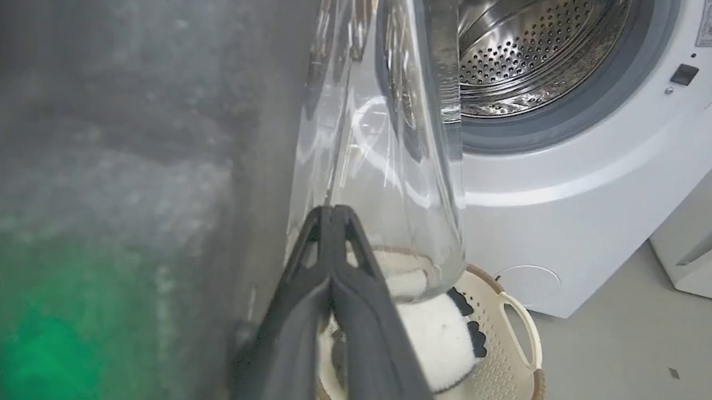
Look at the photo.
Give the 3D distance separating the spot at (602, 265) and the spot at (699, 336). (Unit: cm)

39.0 cm.

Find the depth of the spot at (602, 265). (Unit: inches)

24.8 in.

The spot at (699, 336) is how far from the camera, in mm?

792 mm.

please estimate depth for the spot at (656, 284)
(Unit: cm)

88.7 cm.

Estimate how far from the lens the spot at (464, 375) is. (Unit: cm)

57.1 cm.

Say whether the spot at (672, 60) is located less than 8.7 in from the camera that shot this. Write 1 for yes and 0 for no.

0

